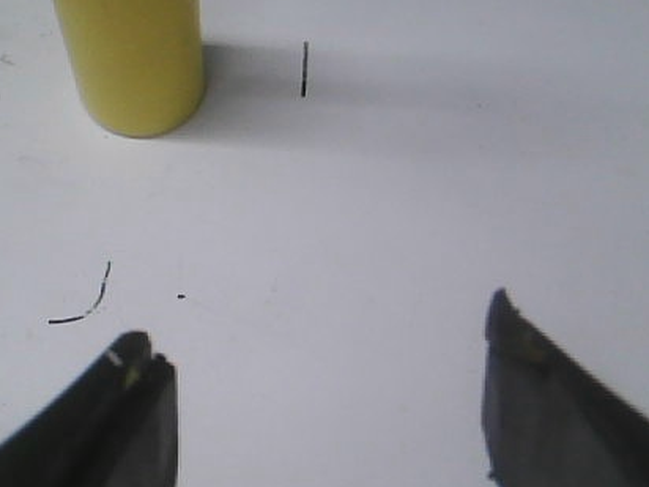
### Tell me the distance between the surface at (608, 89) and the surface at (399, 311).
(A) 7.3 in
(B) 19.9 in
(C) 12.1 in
(A) 7.3 in

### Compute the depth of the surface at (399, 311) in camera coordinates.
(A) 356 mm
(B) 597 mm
(A) 356 mm

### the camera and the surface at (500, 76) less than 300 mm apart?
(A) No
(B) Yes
(A) No

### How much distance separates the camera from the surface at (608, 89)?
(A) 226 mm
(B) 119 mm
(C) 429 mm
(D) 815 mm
(C) 429 mm

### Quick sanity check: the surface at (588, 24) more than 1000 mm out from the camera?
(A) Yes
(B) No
(B) No

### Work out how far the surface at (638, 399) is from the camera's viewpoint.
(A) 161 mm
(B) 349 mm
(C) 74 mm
(B) 349 mm

